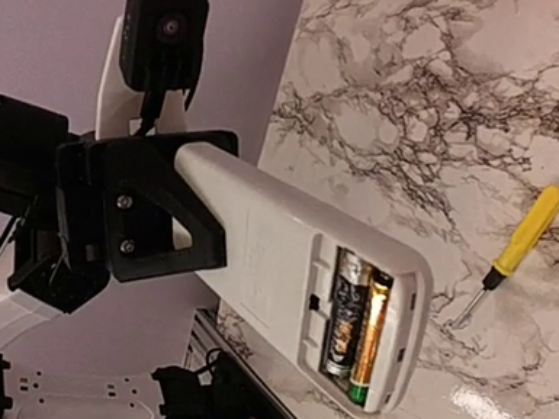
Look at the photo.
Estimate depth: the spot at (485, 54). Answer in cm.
41.9
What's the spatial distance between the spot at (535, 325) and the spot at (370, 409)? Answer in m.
0.280
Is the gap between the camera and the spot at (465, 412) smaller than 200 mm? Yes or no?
no
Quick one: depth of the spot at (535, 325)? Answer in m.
0.348
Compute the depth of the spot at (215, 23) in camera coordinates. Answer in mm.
724
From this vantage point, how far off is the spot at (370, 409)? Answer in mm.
131
